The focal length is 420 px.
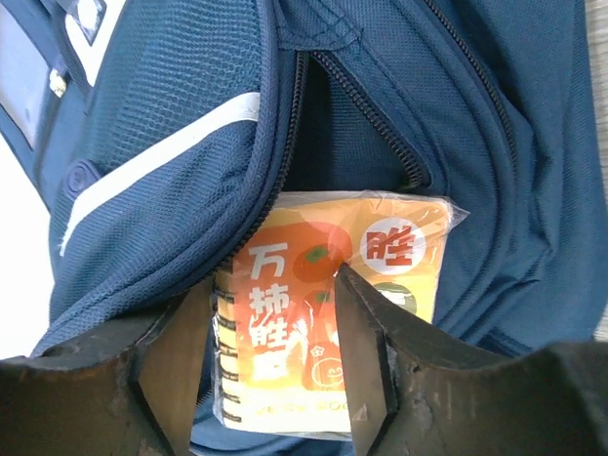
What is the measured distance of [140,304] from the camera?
0.10 m

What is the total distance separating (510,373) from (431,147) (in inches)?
4.33

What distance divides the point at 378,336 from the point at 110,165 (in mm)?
99

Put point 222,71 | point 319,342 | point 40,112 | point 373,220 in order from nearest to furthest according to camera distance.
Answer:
point 222,71
point 373,220
point 319,342
point 40,112

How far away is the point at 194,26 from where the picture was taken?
12.2 centimetres

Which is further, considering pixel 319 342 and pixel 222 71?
pixel 319 342

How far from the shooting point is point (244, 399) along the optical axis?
16.7cm

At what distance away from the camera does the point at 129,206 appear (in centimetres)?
11.6

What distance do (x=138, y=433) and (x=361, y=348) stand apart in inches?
2.05

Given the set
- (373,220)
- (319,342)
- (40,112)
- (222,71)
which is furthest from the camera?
(40,112)

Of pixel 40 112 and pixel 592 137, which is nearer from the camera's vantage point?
pixel 592 137

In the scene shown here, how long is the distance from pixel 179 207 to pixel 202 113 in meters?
0.03

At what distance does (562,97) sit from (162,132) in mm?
153

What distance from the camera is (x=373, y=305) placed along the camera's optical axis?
0.11 m

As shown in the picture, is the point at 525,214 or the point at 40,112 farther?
the point at 40,112

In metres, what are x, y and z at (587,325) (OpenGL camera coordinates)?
(0.122, -0.042, -0.188)

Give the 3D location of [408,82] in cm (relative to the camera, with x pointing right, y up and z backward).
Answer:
(3.3, 4.6, -13.5)

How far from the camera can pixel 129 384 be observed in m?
0.07

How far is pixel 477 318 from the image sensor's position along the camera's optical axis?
0.18 metres

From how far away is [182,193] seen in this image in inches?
4.36

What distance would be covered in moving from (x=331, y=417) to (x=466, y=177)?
0.11m

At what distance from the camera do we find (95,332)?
0.09m

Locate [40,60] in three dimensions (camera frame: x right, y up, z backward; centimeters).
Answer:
(-17.1, 10.9, -26.1)
